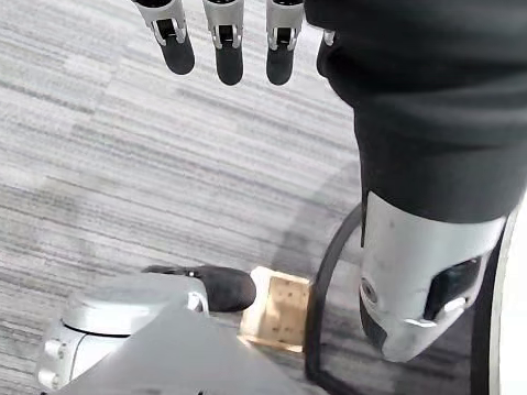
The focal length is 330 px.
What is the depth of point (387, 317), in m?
0.093
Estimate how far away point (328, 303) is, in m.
0.567
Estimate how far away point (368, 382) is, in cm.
53.6
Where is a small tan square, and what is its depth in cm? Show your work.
Pixel: (274, 321)
Opposite edges: (253, 304), (306, 315)
Size in pixels = sqrt((306 - 253)^2 + (315 - 304)^2) = 54 px
True size ≈ 8.9 cm
Distance from the camera = focal length * true size / size in pixels = 330 * 8.9 / 54 = 54.4 cm
